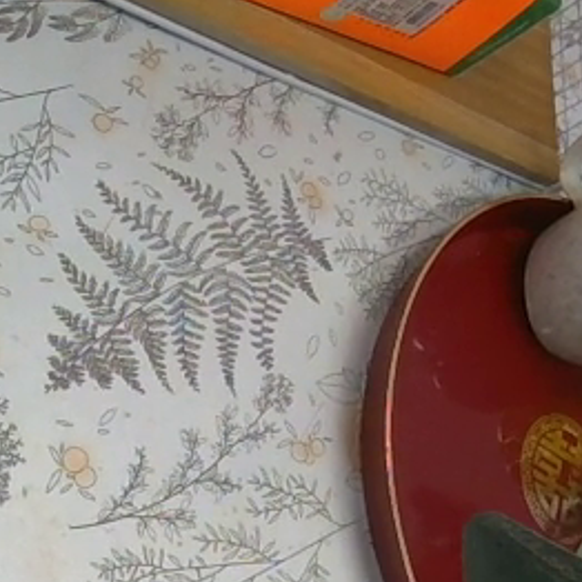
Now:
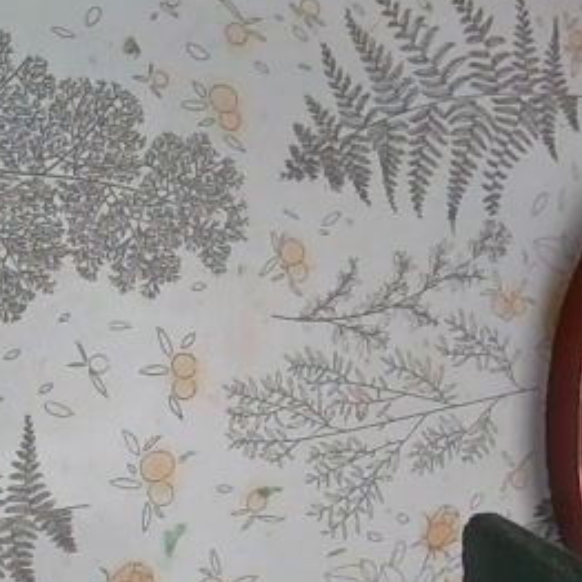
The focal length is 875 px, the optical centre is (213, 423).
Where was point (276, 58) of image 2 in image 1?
[15, 279]
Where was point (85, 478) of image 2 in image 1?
out of view
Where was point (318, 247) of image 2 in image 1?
[101, 447]
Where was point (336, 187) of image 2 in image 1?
[105, 385]
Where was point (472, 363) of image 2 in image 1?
[286, 515]
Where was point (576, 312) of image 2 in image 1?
[372, 440]
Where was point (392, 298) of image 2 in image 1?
[189, 476]
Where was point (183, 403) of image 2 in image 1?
out of view
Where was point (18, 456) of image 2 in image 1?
out of view
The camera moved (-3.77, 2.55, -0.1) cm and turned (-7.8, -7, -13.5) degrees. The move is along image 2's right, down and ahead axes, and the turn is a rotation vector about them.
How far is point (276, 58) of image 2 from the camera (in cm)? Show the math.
Same point in image 1: (15, 279)
Lens distortion: small
Corrected for the turn = (15, 279) rotated by (7.8, 7, 13.5) degrees = (173, 127)
Parallax in x = 173 - 276 = -103 px
Pixels from centre = 173 - 213 = -40 px
Depth = (focal length × move right - pixels from centre × move ahead) / parallax = (875 × (-3.77) - (-40) × (-0.1)) / (-103) = (-3298.75 - 4) / (-103) = -3302.75 / (-103) = 32.1 cm
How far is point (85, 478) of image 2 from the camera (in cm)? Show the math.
Same point in image 1: out of view, so can't triangulate
Estimated depth ≈ 29.7 cm
